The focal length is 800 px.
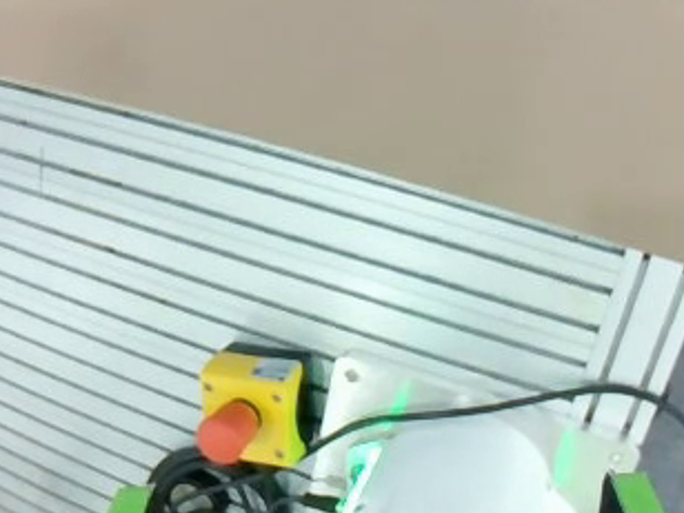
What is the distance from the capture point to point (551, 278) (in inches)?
21.75

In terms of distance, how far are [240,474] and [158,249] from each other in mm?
204

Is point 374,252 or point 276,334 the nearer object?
point 374,252

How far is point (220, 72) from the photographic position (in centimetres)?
43.3

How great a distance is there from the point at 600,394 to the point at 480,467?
104 millimetres

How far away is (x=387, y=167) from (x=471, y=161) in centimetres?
4.5

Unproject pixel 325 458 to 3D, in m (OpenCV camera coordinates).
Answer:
(-0.014, 0.161, 0.631)

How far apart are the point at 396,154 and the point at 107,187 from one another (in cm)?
31.9

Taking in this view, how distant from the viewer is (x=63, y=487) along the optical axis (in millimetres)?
800

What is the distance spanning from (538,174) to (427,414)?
0.792 ft

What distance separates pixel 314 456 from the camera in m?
0.65

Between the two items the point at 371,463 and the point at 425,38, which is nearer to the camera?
the point at 425,38

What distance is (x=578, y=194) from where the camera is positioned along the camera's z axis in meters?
0.39

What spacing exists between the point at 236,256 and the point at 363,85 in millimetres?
253

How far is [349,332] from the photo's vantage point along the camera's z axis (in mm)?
618

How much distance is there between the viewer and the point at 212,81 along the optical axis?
437mm

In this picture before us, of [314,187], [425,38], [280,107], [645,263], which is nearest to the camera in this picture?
[425,38]

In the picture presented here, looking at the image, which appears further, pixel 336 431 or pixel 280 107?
pixel 336 431

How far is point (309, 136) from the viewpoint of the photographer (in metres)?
0.43

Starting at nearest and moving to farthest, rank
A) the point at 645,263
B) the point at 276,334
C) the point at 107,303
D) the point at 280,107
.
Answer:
the point at 280,107 < the point at 645,263 < the point at 276,334 < the point at 107,303

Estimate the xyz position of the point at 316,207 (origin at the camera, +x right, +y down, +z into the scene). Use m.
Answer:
(-0.019, -0.036, 0.592)

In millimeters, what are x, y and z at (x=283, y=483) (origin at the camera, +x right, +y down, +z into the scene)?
(-51, 193, 674)

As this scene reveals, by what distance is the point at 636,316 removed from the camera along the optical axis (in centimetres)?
54.1
